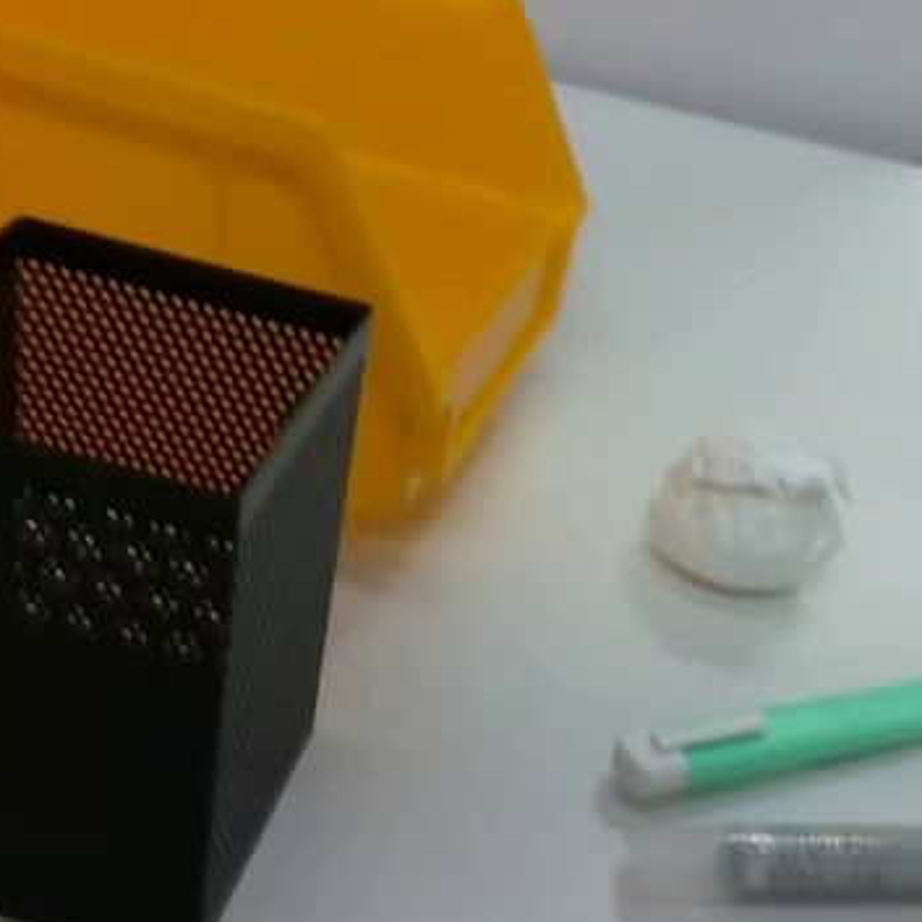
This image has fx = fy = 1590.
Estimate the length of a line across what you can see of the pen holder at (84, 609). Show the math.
True span ≈ 12.6 cm
Edges: (7, 916), (104, 242)
Apparent span = √((104 − 7)² + (916 − 242)²) = 681 px
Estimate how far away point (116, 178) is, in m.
0.365
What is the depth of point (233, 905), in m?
0.305
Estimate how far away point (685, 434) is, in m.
0.483
